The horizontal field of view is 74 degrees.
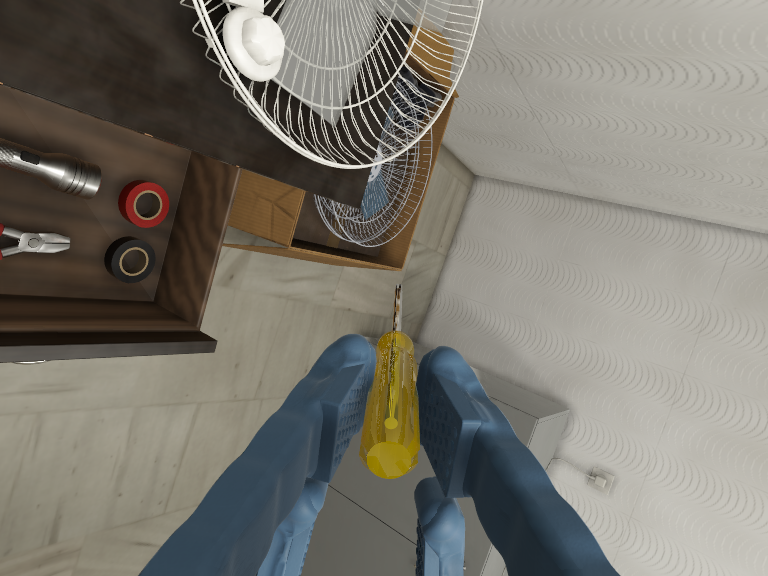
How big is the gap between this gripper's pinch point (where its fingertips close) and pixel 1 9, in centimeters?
33.4

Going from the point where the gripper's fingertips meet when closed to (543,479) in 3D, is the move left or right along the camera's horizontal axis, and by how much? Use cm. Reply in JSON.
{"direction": "right", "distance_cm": 3.4}

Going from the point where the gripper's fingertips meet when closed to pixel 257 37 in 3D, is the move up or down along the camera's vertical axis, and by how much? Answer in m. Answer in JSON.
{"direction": "up", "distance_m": 0.226}

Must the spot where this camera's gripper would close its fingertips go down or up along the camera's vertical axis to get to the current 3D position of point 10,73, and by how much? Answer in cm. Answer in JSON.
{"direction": "up", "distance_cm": 16.7}

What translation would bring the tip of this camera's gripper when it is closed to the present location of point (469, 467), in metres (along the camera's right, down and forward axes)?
(0.020, 0.016, -0.037)

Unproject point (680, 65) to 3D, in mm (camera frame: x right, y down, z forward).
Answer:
(613, -460, 1044)

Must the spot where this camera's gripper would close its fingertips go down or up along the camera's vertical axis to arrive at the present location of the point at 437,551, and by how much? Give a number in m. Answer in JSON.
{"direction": "down", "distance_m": 0.062}

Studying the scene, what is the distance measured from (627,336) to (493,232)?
76.0 centimetres

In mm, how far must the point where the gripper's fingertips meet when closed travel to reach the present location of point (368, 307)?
1953

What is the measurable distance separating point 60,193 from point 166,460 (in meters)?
1.107

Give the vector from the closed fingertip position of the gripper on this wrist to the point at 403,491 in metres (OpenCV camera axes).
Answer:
(0.069, 0.724, 1.704)

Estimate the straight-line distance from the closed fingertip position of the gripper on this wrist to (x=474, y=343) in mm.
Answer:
2296

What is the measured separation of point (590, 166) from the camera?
1.837 metres

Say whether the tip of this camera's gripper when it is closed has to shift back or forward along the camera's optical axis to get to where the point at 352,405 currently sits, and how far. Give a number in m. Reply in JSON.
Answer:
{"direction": "back", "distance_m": 0.026}

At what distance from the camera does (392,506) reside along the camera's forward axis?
6.206 ft

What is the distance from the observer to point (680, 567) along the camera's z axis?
6.182ft

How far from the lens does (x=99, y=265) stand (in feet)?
2.222

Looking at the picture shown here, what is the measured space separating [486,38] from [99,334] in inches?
41.90

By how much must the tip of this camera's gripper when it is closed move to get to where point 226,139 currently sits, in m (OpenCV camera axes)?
(-0.146, -0.167, 0.283)

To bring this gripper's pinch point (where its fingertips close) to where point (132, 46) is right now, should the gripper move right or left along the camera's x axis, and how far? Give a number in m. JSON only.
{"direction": "left", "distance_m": 0.187}
